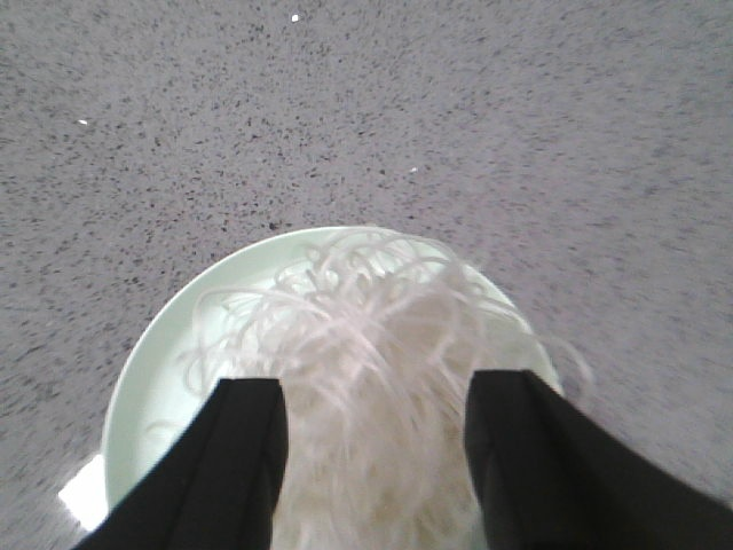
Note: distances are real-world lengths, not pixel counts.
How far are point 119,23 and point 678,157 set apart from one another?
0.330 meters

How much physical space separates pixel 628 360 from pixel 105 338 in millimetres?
237

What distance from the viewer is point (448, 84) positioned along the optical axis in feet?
1.075

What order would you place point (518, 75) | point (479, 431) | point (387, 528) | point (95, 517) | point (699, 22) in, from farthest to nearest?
point (699, 22)
point (518, 75)
point (95, 517)
point (387, 528)
point (479, 431)

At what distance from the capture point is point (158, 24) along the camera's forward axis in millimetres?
340

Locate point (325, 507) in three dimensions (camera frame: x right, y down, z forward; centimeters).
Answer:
(-1.2, 8.2, 19.0)

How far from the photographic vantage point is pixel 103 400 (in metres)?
0.243

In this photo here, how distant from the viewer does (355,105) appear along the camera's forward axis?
31.8cm

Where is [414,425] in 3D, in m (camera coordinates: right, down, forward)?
(0.019, 0.061, 0.209)

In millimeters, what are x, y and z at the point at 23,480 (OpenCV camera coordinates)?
(-137, 88, 229)

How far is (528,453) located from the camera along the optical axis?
8.8cm

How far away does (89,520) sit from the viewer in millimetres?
224

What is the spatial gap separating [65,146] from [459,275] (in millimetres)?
216

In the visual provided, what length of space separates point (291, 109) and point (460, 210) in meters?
0.111

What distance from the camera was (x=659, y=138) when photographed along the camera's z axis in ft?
1.037

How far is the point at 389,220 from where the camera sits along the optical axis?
28.6 cm

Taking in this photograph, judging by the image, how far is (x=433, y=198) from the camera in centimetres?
29.3

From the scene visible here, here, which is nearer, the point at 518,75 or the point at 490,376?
the point at 490,376

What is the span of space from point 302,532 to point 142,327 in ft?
0.403

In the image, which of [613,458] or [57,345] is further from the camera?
[57,345]

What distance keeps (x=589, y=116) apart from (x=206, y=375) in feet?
0.812

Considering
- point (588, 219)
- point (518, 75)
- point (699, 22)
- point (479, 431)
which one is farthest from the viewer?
point (699, 22)

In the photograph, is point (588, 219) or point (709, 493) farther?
point (588, 219)
